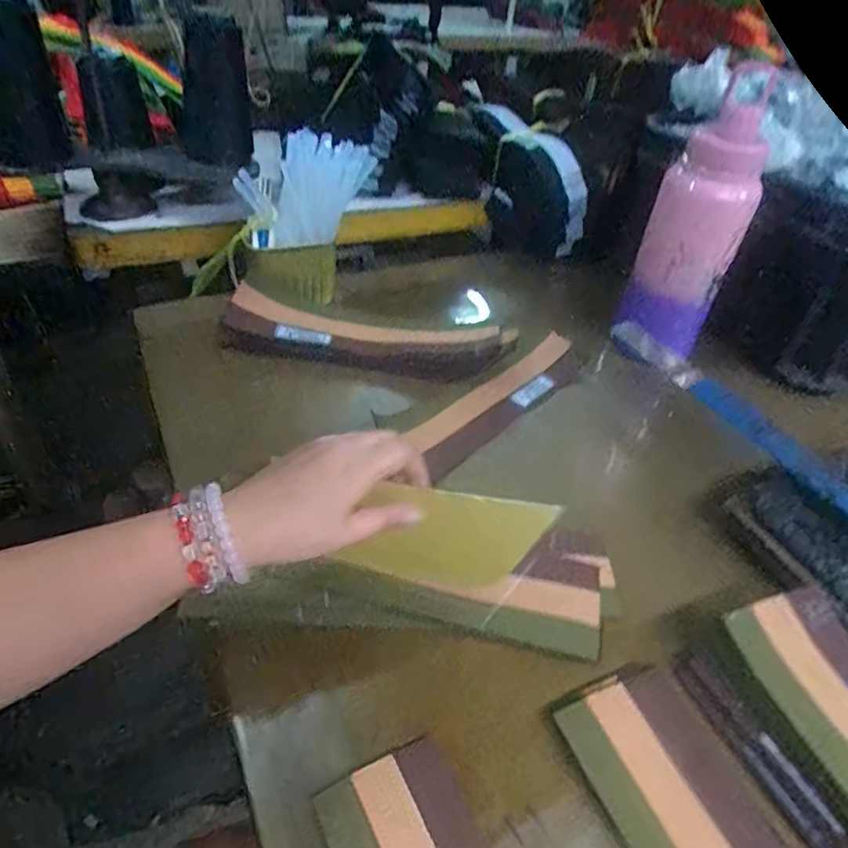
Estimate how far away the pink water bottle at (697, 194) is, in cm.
61.0
